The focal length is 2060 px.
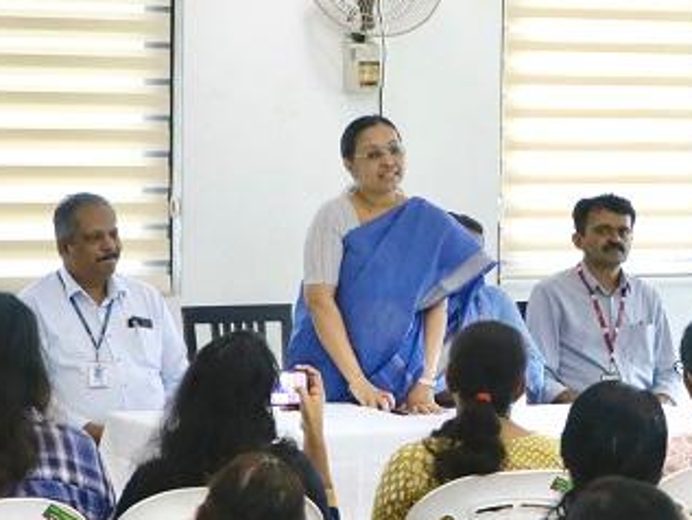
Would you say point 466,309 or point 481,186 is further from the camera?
point 481,186

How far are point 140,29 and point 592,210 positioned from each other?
1678 mm

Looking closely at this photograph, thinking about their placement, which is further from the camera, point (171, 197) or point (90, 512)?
point (171, 197)

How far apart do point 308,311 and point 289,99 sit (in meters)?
1.23

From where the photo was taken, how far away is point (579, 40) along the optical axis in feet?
24.2

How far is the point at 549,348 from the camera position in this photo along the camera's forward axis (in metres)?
6.48

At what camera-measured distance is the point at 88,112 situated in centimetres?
694

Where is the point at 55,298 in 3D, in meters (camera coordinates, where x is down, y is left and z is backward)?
(0.10, 0.77, -5.63)

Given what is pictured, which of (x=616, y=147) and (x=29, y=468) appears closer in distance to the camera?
(x=29, y=468)

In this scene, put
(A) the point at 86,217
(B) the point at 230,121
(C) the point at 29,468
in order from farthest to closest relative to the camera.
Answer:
1. (B) the point at 230,121
2. (A) the point at 86,217
3. (C) the point at 29,468

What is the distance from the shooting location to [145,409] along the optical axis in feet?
18.5

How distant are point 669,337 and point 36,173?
2.14 m

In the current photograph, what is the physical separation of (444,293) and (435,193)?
129 cm

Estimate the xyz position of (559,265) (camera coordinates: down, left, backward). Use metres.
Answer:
(0.02, -0.77, -7.43)

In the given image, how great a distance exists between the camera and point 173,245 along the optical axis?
23.1 feet

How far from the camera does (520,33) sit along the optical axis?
7.34 m

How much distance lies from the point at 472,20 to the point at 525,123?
44cm

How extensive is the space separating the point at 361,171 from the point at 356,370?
0.59m

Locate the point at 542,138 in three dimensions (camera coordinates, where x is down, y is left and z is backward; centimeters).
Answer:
(-44, -71, -741)

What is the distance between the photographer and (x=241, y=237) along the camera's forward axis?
7047 mm

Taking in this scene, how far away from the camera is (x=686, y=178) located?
24.8ft

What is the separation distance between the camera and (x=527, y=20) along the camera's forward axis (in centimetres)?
735

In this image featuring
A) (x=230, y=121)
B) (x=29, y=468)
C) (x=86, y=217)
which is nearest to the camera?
(x=29, y=468)
